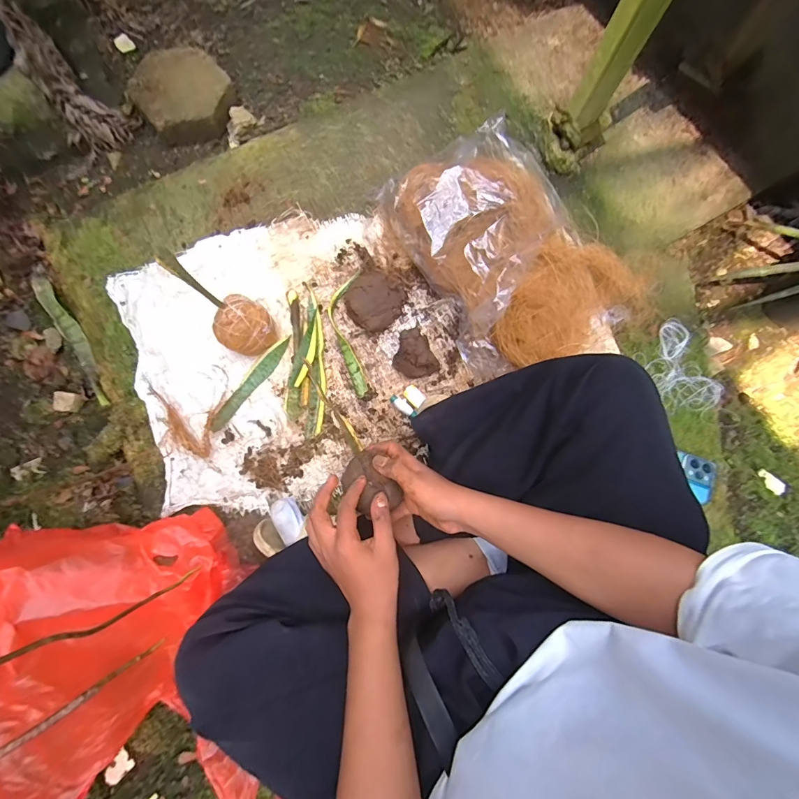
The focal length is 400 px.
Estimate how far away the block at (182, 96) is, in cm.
87.2
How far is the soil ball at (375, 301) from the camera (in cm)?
73.9
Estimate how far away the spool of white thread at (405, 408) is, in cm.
71.2
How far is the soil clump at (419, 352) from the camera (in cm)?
71.9
